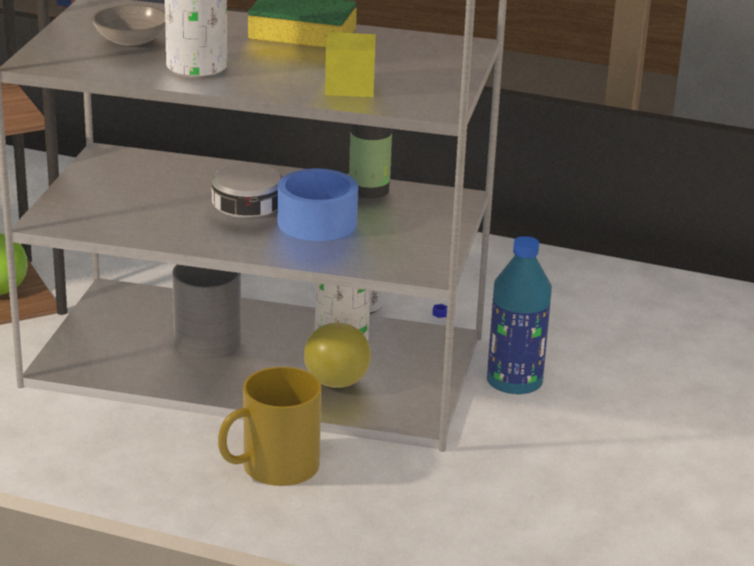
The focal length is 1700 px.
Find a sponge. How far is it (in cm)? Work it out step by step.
Location: (301, 20)
Edges: (248, 23), (355, 23)
Size in the image = 355 - 248 = 107 px
True size ~ 12.3 cm
Depth = focal length * true size / size in the image = 1700 * 12.3 / 107 = 195.4 cm
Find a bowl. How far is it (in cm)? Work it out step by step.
Location: (129, 23)
Edges: (94, 25), (165, 25)
Size in the image = 165 - 94 = 71 px
True size ~ 7.9 cm
Depth = focal length * true size / size in the image = 1700 * 7.9 / 71 = 189.2 cm
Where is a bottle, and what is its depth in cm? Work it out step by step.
Location: (371, 159)
Edges: (349, 160), (389, 162)
Size in the image = sqrt((389 - 349)**2 + (162 - 160)**2) = 40 px
True size ~ 4.8 cm
Depth = focal length * true size / size in the image = 1700 * 4.8 / 40 = 204.0 cm
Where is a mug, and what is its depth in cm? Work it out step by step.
Location: (206, 311)
Edges: (173, 311), (240, 311)
Size in the image = 240 - 173 = 67 px
True size ~ 8.1 cm
Depth = focal length * true size / size in the image = 1700 * 8.1 / 67 = 205.5 cm
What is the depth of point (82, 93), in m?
2.62
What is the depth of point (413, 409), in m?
1.99
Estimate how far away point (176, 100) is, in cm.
180.6
